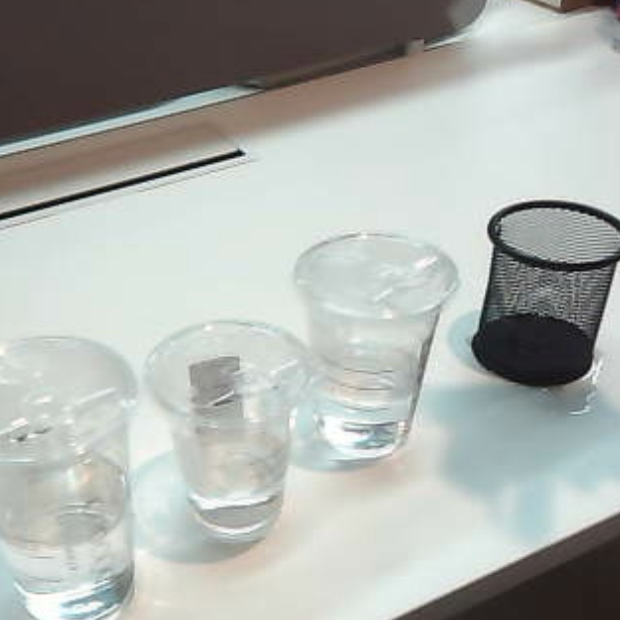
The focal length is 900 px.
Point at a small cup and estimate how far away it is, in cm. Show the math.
Position in the image: (228, 379)
Edges: (226, 321), (226, 539)
Size in the image = 539 - 321 = 218 px
Real size ≈ 12.8 cm
Depth = focal length × real size / size in the image = 900 × 12.8 / 218 = 52.8 cm
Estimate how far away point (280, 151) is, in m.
0.953
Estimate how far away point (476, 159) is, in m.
0.914
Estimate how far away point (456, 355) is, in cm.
66.9
